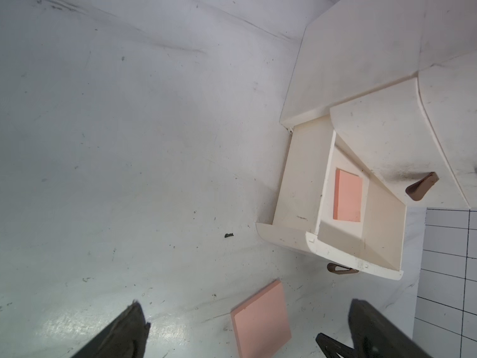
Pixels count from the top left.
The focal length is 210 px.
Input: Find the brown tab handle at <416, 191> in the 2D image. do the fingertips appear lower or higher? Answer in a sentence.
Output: The fingertips are lower in the 2D image.
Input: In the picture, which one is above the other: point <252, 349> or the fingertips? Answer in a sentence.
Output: In the picture, the fingertips are above point <252, 349>.
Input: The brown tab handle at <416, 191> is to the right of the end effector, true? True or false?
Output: True
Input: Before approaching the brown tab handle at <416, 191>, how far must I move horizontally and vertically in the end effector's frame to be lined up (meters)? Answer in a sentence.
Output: The sideways and vertical offset from the gripper's axis to the brown tab handle at <416, 191> is 0.204 m right and 0.026 m down.
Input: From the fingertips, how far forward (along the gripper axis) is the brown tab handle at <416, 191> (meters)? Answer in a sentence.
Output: To be level with the brown tab handle at <416, 191>, the gripper must still advance 0.159 m.
